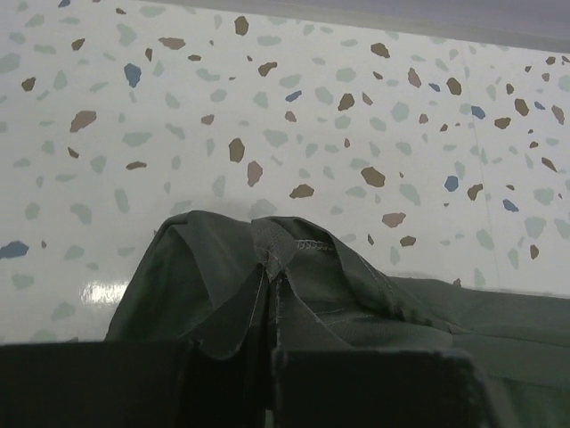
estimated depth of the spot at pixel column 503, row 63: 0.340 m.
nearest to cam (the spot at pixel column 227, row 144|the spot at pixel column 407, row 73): The spot at pixel column 227, row 144.
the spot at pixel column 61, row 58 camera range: 0.267 m.
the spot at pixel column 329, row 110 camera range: 0.293 m.
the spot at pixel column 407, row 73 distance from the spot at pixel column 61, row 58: 0.290 m.
